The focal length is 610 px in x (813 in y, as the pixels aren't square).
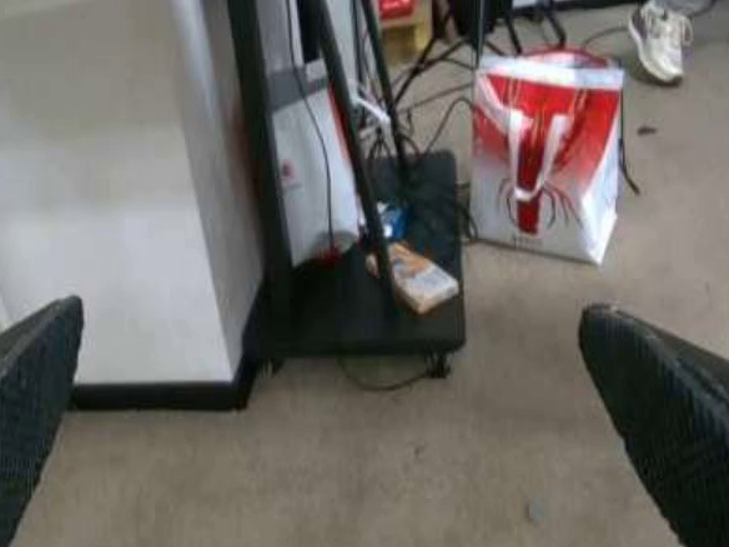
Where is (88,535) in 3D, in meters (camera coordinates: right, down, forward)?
(-0.443, 0.316, 0.912)

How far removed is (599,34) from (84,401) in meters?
2.19

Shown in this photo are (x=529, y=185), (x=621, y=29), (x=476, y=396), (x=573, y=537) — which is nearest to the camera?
(x=573, y=537)

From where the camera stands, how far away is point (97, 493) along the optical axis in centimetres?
97.2

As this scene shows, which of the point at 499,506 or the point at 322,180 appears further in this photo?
the point at 322,180

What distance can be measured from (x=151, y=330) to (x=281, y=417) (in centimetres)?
26.2

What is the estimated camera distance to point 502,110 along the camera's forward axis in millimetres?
1306

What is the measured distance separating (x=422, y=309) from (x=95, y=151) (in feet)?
1.97

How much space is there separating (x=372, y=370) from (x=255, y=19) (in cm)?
51.3

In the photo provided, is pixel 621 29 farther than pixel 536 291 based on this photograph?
Yes

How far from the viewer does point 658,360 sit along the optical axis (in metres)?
0.10

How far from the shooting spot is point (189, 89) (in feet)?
2.99

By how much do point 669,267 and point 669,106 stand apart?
0.73 m

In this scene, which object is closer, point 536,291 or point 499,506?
point 499,506

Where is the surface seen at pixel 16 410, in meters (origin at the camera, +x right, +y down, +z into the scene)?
(-0.052, 0.015, 0.084)

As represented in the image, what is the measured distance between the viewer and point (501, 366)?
44.36 inches

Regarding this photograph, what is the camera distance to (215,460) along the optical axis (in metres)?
1.01

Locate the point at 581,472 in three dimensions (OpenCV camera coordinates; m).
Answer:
(0.315, 0.222, 0.942)

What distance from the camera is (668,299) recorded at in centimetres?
122.9

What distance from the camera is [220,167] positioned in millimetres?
1038

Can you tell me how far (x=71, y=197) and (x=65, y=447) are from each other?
1.173ft

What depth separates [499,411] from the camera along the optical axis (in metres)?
1.04

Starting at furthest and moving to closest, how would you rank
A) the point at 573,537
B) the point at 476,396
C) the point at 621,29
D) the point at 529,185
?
the point at 621,29, the point at 529,185, the point at 476,396, the point at 573,537
